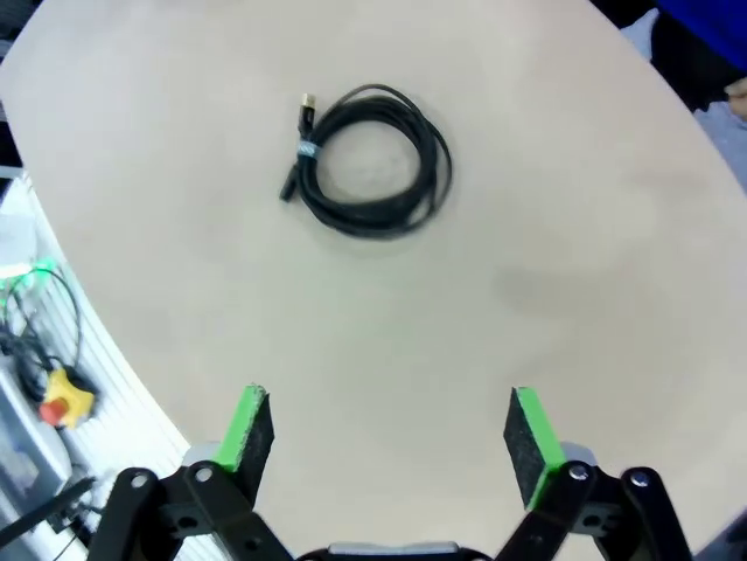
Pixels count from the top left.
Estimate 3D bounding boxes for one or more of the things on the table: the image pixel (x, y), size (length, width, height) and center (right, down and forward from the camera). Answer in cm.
coiled black cable: [404, 213]; [13.4, 13.3, 2.2]; [-0.2, -10.2, 33.8] cm

